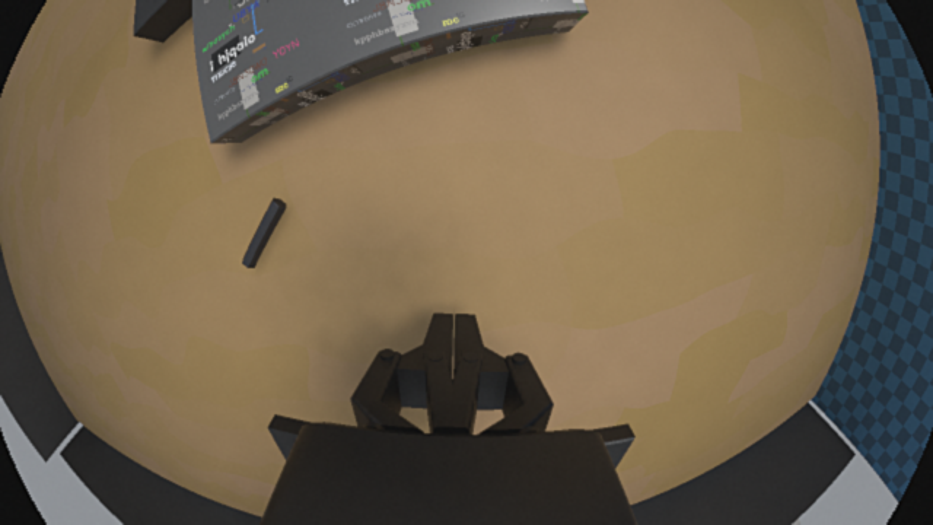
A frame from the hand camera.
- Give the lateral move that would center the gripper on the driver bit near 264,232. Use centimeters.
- 8.6 cm to the left
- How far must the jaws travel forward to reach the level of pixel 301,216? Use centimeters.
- 1.8 cm
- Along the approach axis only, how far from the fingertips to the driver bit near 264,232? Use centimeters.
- 1.1 cm
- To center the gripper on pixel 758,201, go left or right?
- right
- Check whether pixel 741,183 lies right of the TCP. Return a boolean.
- true
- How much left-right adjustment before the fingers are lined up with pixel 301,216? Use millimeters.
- 69 mm to the left
